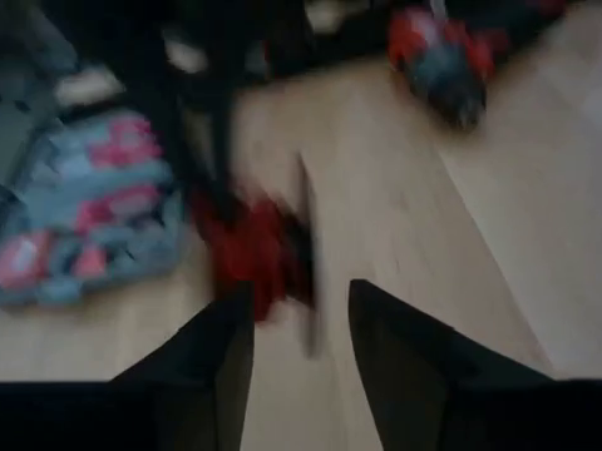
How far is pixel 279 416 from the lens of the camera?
0.27 metres

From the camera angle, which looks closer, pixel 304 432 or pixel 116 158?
pixel 304 432

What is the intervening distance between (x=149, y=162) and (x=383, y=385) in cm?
40.8

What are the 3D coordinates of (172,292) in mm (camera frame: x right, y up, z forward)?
(-113, -59, 347)

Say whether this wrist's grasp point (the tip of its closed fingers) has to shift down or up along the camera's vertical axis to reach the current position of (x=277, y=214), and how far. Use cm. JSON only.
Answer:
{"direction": "up", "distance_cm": 2.4}

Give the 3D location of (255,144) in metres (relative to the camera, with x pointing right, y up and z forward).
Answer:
(-0.052, 0.091, 0.456)

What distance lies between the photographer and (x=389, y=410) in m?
0.08

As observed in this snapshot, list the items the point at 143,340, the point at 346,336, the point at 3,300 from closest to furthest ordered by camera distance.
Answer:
the point at 346,336, the point at 143,340, the point at 3,300

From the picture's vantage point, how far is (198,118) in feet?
0.41

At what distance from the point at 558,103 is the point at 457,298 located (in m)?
0.24

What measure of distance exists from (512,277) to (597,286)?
5.0cm

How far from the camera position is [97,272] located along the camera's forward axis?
0.35 metres

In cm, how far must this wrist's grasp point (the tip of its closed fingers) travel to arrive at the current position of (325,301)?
21.0

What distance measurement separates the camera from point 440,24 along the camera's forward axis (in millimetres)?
425

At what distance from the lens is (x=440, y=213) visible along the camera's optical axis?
1.137 feet

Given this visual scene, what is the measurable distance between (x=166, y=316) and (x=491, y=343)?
0.801 ft

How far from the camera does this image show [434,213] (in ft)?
1.14

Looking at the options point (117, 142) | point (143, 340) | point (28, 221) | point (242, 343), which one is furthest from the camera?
point (117, 142)

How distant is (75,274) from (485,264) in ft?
1.12

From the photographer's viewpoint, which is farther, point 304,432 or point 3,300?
point 3,300

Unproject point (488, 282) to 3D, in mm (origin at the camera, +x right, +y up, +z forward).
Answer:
(133, -41, 301)

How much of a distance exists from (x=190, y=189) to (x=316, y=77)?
42.9 centimetres

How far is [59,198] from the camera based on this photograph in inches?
16.97

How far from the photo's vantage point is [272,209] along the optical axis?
13.8cm

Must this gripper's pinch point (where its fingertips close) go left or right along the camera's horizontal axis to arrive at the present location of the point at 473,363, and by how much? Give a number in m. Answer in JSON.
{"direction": "right", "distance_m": 0.026}

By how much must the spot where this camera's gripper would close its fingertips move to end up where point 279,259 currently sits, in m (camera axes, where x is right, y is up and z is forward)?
(-0.008, 0.009, 0.026)

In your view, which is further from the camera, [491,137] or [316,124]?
[316,124]
